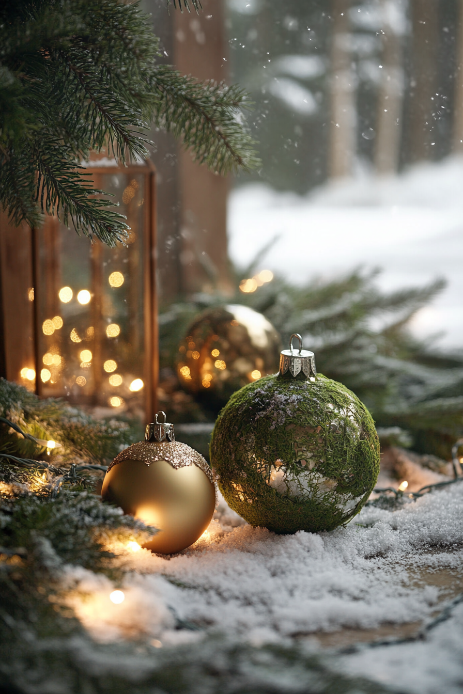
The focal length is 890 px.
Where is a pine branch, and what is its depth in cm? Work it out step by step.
Position in the image: (204, 120)
Edges: (155, 72), (254, 167)
Size in the image = √((254 - 155)² + (167 - 72)²) = 137 px
True size ≈ 9.0 cm
Distance from the camera = focal length × true size / size in the image = 890 × 9.0 / 137 = 58.5 cm
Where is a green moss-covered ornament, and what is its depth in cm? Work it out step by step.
Position in the image: (295, 449)
Edges: (292, 336), (310, 531)
Size in the image = √((310 - 292)² + (531 - 336)²) = 196 px
True size ≈ 11.9 cm
Distance from the camera = focal length × true size / size in the image = 890 × 11.9 / 196 = 54.0 cm
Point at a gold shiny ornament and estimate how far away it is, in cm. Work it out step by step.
Position in the image: (163, 487)
Edges: (140, 441), (191, 544)
Size in the image = √((191 - 140)² + (544 - 441)²) = 115 px
True size ≈ 6.9 cm
Distance from the camera = focal length × true size / size in the image = 890 × 6.9 / 115 = 53.4 cm
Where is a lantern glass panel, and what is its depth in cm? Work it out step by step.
Position in the image: (96, 306)
Edges: (88, 404), (107, 173)
Size in the image = √((107 - 88)² + (404 - 173)²) = 232 px
True size ≈ 17.5 cm
Distance from the camera = focal length × true size / size in the image = 890 × 17.5 / 232 = 67.1 cm
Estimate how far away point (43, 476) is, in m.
0.556
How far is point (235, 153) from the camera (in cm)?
59.3
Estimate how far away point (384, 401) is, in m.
0.745
